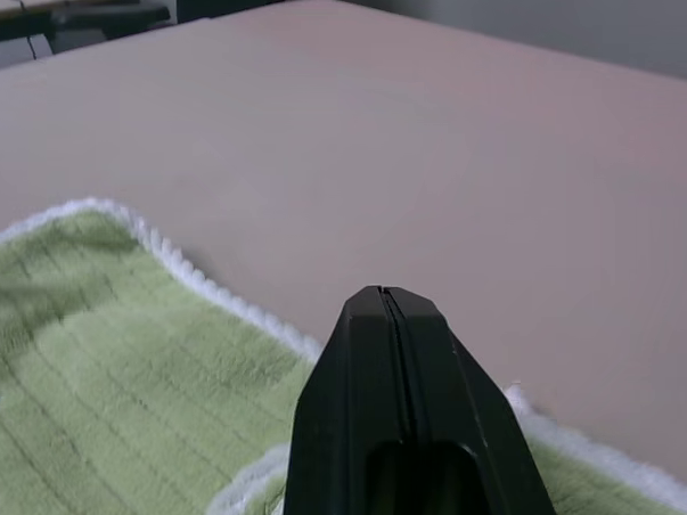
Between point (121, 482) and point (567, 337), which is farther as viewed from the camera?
point (567, 337)

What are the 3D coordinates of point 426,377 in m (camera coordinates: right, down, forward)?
(0.012, 0.017, 0.064)

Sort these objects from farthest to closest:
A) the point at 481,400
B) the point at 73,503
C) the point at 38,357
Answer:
1. the point at 38,357
2. the point at 73,503
3. the point at 481,400

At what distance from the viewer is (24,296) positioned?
168 mm

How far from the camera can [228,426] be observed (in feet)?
0.42

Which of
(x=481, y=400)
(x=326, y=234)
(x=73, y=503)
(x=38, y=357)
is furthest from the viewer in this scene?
(x=326, y=234)

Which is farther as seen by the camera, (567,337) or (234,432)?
(567,337)

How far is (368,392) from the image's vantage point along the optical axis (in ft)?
0.20

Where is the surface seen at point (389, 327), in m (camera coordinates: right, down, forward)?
(0.007, 0.011, 0.072)

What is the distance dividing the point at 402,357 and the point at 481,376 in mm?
12

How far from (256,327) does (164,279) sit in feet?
0.17

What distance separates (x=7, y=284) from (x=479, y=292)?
0.623 ft

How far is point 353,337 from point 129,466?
9.0 cm

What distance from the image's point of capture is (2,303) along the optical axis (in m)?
0.16

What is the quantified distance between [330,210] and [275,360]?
0.11 meters

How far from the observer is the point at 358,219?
9.04 inches

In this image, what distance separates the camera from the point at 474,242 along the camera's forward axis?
0.706ft

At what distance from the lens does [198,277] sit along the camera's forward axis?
0.599 ft

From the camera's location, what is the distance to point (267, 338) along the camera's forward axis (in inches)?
6.03

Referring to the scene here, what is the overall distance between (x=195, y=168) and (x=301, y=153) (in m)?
0.07

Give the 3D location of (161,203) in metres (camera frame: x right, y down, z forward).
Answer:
(-0.098, -0.029, 0.239)

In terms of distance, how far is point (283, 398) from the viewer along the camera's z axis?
13.3 cm

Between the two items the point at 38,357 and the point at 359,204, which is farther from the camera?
the point at 359,204
